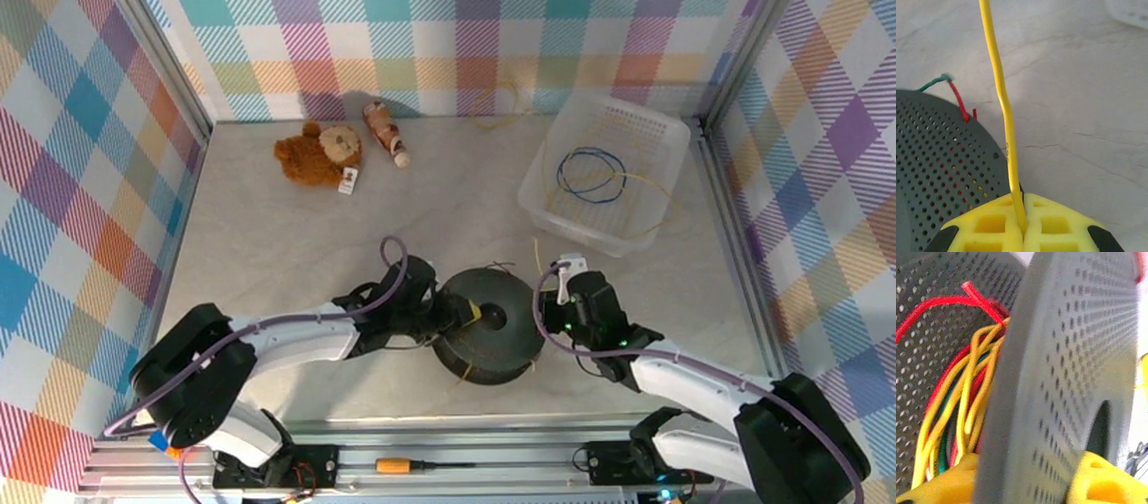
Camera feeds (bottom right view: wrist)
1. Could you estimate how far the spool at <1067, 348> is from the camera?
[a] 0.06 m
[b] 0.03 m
a
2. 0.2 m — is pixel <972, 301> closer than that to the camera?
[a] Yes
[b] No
a
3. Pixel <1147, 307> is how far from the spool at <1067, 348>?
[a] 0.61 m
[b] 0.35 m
b
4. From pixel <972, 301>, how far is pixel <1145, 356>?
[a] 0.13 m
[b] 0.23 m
a
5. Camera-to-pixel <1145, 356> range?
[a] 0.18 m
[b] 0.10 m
a
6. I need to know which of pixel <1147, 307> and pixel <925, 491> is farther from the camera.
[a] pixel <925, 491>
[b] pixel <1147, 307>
b
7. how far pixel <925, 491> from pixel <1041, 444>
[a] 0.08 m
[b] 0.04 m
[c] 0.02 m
b
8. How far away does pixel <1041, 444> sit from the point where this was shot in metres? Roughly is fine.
0.05 m
